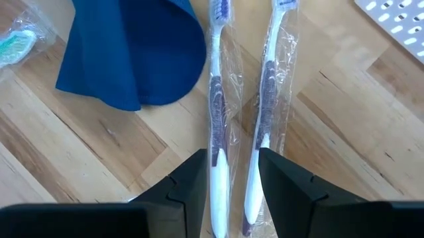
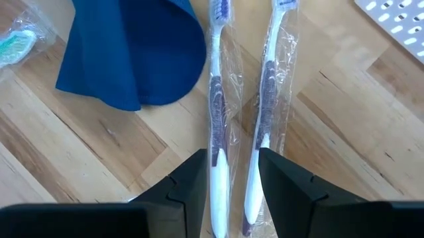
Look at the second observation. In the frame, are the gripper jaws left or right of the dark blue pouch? right
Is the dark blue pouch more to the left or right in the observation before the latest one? left
